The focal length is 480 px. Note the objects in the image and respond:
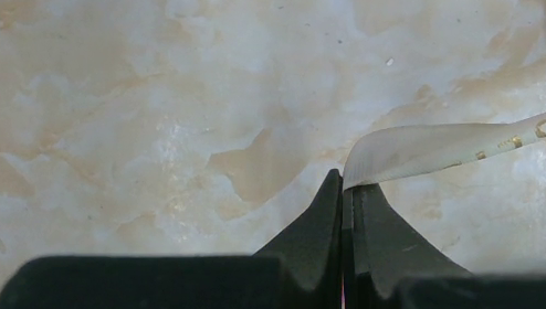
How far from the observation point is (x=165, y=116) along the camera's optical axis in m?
0.216

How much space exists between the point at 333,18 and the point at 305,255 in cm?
13.8

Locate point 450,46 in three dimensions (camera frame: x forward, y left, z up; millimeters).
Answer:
(191, -75, 46)

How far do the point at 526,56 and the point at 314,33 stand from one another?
3.60 inches

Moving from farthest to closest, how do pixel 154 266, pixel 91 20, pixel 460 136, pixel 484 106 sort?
pixel 91 20, pixel 484 106, pixel 460 136, pixel 154 266

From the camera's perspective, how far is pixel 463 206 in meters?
0.202

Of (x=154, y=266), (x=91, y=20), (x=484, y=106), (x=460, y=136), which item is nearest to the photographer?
(x=154, y=266)

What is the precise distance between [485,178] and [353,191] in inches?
4.11

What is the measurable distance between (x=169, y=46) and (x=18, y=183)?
0.300ft

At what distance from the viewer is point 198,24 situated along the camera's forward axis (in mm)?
207

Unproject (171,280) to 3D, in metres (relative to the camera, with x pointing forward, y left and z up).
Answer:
(0.036, 0.007, -0.009)

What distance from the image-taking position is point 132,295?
3.5 cm

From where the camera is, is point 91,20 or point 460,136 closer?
point 460,136

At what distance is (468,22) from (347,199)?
0.117 meters

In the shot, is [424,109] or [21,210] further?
[21,210]

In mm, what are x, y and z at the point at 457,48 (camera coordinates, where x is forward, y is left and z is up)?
(191, -78, 45)

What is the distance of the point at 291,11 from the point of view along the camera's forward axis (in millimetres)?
200

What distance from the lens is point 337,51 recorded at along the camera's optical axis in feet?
0.654

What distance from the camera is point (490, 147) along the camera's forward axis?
13.8cm

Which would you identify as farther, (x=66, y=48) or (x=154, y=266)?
(x=66, y=48)

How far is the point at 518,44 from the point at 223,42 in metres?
0.126

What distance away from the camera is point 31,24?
21.8 centimetres

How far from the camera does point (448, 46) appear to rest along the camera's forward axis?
0.629 feet
